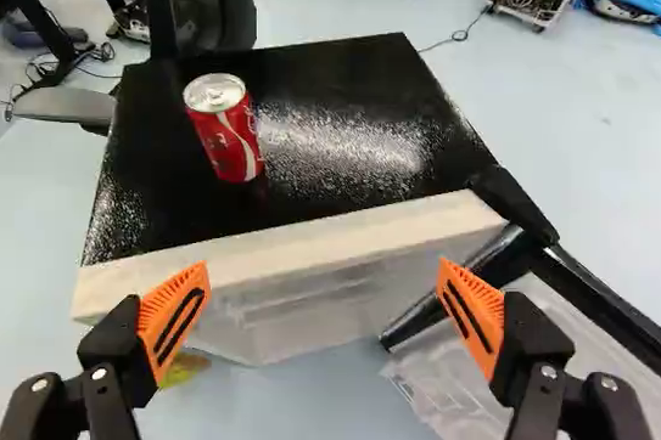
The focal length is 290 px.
gripper aperture needed for the red can?
Answer: 57mm
Give an estimate of the overall length of the red can.
Answer: 116mm
Camera-to-red can range?
Answer: 266mm
